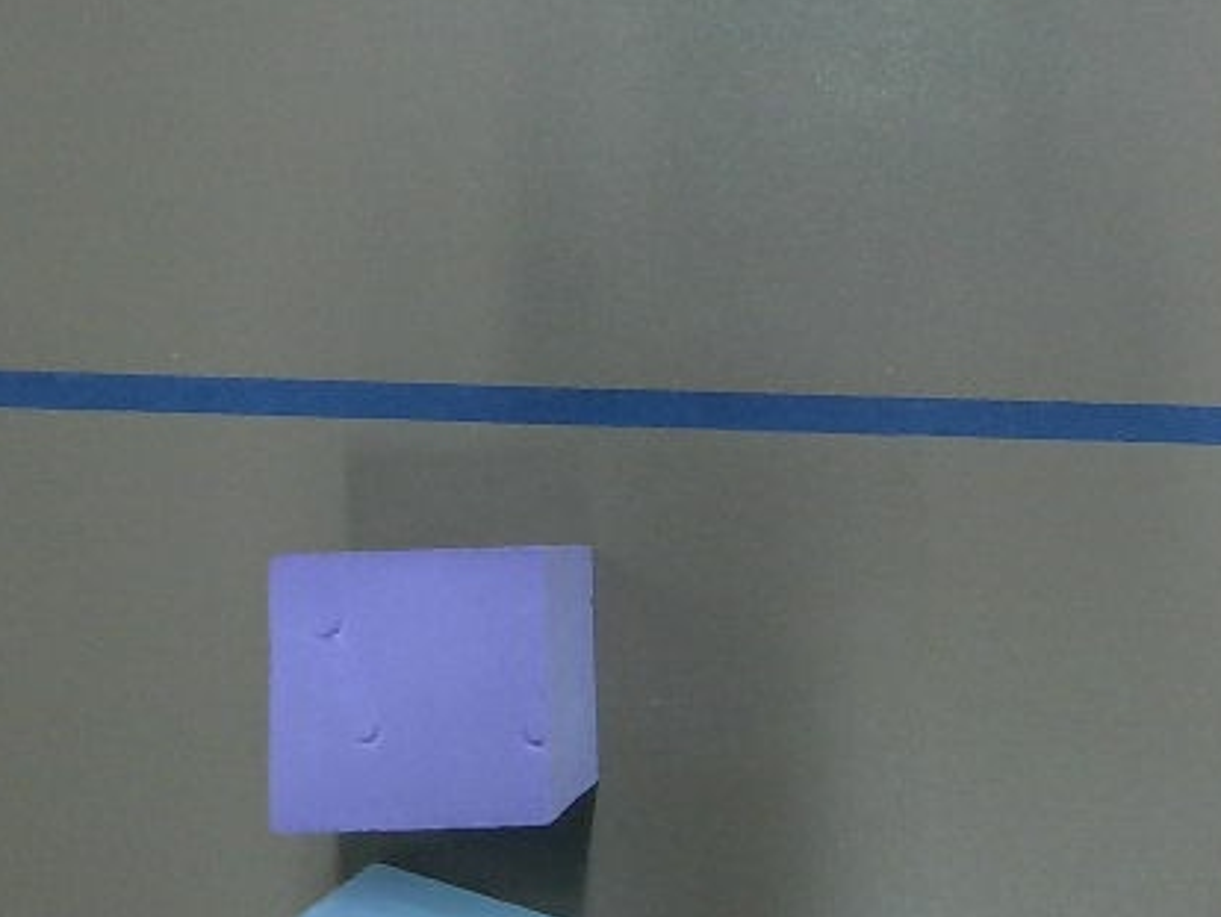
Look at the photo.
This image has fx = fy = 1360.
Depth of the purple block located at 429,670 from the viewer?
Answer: Roughly 29.9 centimetres.
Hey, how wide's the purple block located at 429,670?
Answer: Maybe 7.5 centimetres.
